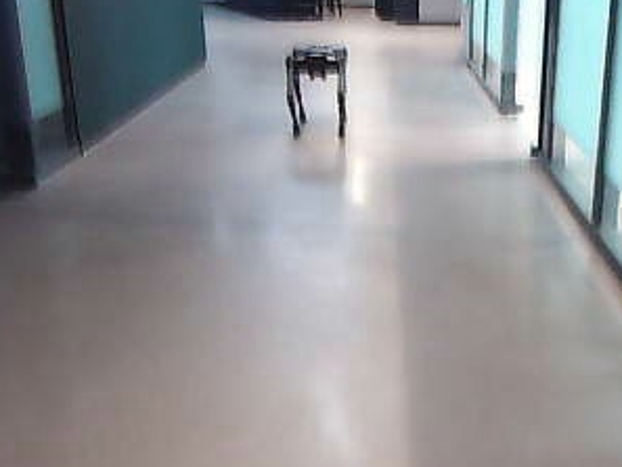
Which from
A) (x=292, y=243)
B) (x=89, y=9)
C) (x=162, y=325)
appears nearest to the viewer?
(x=162, y=325)

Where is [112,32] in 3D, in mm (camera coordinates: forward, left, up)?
(4639, 898, 911)

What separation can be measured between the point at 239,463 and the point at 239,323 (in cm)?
70.7

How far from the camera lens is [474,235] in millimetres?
3154

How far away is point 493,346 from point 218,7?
4693 millimetres

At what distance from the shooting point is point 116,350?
236.9 centimetres

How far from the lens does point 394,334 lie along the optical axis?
7.882 feet

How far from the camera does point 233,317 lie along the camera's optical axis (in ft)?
8.36

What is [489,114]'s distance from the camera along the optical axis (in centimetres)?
514.7

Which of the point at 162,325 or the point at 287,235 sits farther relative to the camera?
the point at 287,235

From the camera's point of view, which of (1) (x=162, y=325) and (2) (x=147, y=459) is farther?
(1) (x=162, y=325)

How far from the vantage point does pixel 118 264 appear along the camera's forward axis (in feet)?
9.77

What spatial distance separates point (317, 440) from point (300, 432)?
5.5 cm

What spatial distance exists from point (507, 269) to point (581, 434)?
100.9 cm

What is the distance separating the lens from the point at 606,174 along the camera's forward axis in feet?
9.61

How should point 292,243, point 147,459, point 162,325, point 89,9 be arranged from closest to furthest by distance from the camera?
point 147,459
point 162,325
point 292,243
point 89,9

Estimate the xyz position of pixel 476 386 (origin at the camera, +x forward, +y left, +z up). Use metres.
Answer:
(2.109, -0.372, -0.345)

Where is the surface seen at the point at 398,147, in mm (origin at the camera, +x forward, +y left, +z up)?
(4388, -402, 393)

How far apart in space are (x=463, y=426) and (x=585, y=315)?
0.71 metres

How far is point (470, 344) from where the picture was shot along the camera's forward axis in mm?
2327

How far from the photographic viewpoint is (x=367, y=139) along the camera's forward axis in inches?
181.00

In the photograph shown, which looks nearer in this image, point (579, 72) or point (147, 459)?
point (147, 459)

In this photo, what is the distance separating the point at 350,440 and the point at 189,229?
1.55m
